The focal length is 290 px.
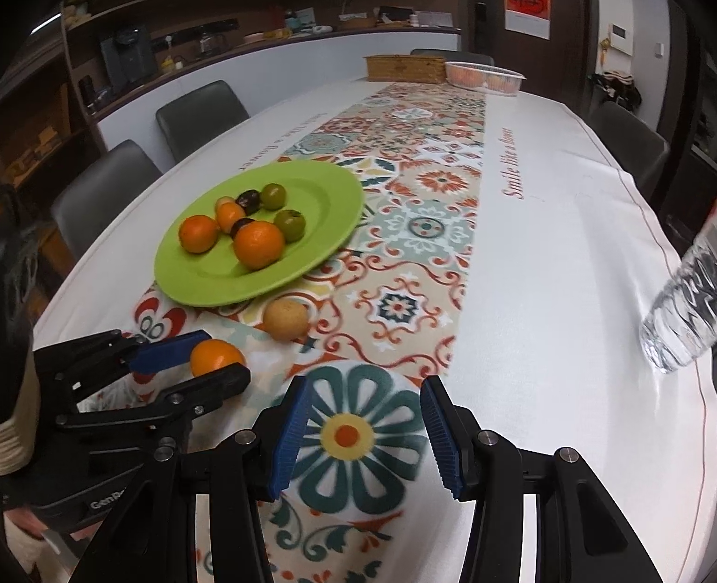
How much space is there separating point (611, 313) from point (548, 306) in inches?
2.60

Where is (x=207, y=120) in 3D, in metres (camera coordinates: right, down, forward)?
(-0.587, -0.671, 0.866)

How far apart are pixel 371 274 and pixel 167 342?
15.1 centimetres

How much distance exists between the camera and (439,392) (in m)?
0.103

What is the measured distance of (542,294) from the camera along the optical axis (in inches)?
7.39

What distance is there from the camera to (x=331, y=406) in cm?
15.6

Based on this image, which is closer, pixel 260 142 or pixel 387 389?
pixel 387 389

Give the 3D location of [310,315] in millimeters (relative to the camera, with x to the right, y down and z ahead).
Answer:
(-34, 17, 198)

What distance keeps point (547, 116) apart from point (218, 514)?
0.854m

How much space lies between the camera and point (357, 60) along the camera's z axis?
1.458 metres

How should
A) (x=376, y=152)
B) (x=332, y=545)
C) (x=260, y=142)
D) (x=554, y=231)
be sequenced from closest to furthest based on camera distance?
1. (x=332, y=545)
2. (x=554, y=231)
3. (x=376, y=152)
4. (x=260, y=142)

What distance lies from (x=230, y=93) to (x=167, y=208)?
36.24 inches

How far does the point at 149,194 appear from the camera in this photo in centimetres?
42.4

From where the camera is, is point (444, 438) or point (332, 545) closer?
point (444, 438)

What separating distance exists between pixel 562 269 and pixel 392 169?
0.219 metres

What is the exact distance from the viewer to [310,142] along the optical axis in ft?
1.371

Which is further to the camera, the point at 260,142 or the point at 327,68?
the point at 327,68

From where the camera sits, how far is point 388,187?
0.969 ft

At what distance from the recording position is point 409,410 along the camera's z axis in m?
0.149

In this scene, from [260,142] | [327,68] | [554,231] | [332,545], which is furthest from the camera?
[327,68]

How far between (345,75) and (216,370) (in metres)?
2.081

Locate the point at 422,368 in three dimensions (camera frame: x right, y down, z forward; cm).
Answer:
(3.8, 4.6, 16.5)

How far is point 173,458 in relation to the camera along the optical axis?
6.2 centimetres
